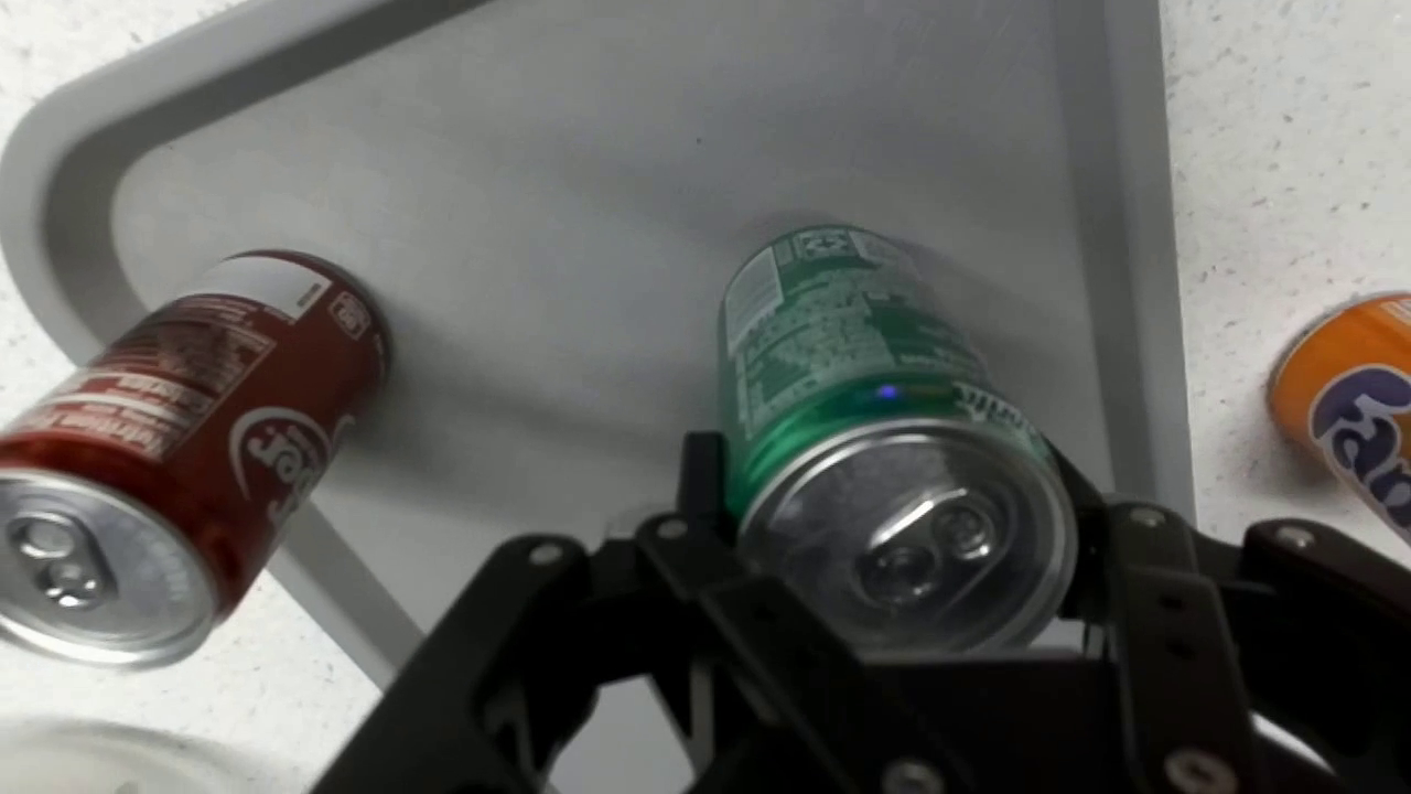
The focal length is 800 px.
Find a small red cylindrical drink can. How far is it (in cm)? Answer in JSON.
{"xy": [163, 459], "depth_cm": 15.7}
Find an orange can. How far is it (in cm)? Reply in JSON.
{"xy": [1339, 384], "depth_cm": 23.6}
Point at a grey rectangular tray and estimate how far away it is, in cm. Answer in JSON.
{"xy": [536, 156], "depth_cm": 21.9}
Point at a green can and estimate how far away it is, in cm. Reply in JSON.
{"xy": [898, 497], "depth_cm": 13.1}
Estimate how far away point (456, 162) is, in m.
0.22
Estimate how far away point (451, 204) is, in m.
0.23
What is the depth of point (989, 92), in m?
0.21
